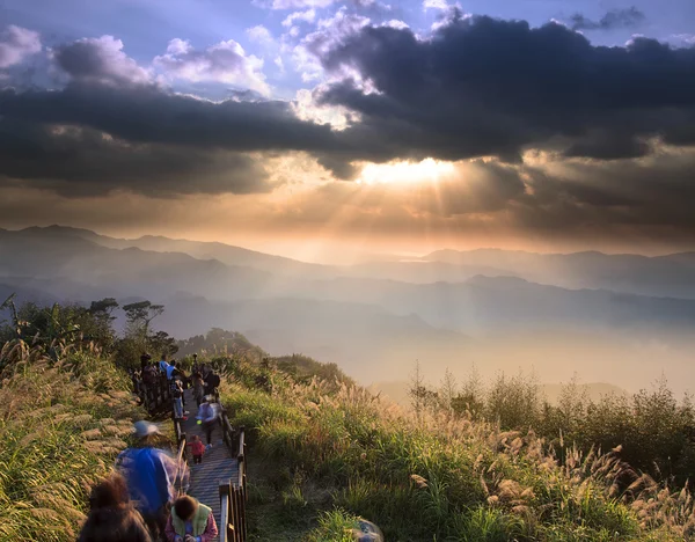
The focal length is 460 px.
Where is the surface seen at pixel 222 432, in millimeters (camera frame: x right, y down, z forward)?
(-3400, 4412, 12461)

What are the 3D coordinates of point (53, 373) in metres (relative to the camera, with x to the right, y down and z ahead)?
(-6.81, 2.38, 10.59)

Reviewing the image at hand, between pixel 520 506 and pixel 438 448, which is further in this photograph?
pixel 438 448

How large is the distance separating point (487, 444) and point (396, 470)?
8.36 ft

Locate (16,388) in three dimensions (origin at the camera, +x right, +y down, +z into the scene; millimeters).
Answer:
(-6838, 2431, 9438)

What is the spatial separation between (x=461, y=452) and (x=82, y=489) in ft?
22.8

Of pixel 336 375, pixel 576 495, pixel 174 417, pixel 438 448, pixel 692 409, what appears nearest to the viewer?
pixel 576 495

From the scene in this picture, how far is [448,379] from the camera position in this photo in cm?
2709

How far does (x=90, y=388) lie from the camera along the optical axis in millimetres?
12891

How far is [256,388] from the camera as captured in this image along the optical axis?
19547 mm

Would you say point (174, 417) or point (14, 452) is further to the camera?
point (174, 417)

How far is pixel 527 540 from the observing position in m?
7.39

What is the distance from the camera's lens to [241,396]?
610 inches

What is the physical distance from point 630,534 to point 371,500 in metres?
4.36

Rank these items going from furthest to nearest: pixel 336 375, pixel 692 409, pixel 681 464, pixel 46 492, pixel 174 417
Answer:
pixel 336 375 → pixel 692 409 → pixel 681 464 → pixel 174 417 → pixel 46 492

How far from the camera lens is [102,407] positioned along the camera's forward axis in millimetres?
11219

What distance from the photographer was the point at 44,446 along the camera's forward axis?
7410mm

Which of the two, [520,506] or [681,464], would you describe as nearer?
[520,506]

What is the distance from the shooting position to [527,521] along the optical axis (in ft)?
25.0

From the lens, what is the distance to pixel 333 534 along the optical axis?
23.4 feet

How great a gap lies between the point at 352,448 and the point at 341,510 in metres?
2.19

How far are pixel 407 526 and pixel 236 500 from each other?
3.15 m

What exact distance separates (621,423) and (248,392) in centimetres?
1601
